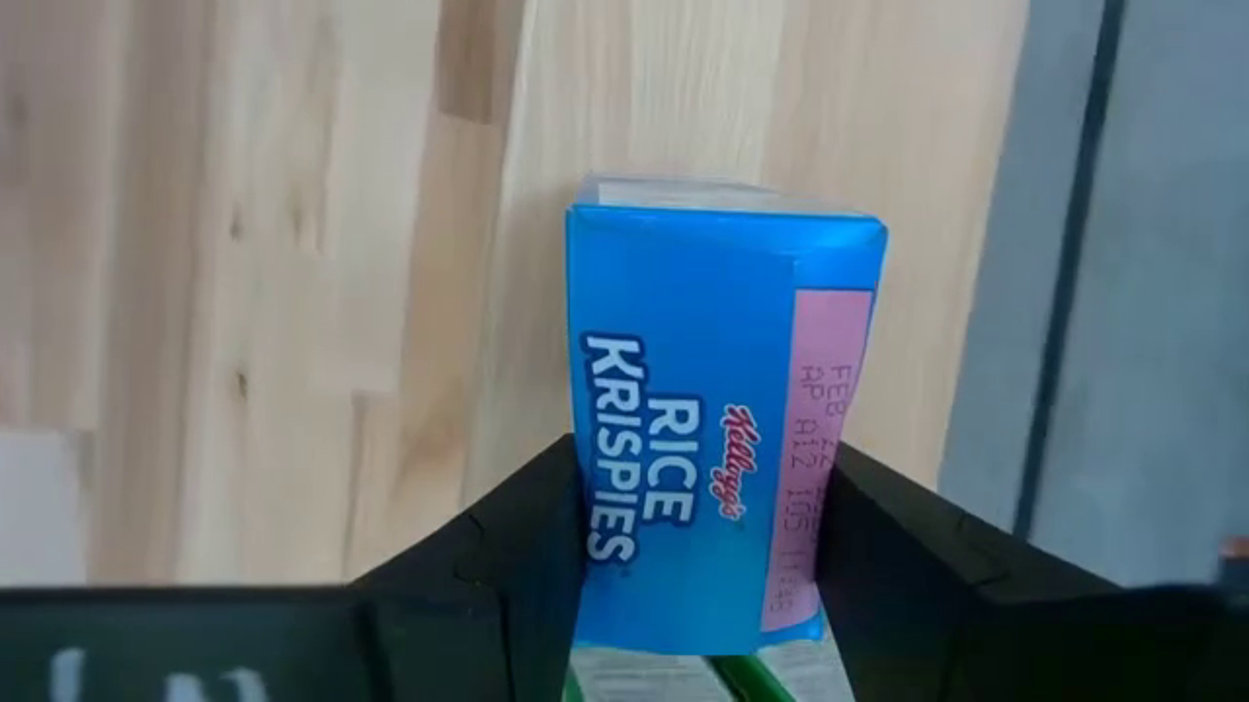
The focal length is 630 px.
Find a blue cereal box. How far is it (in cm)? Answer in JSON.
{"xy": [711, 459], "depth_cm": 9.0}
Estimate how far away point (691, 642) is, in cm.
9.9
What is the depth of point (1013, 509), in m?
1.654
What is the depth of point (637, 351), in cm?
8.6
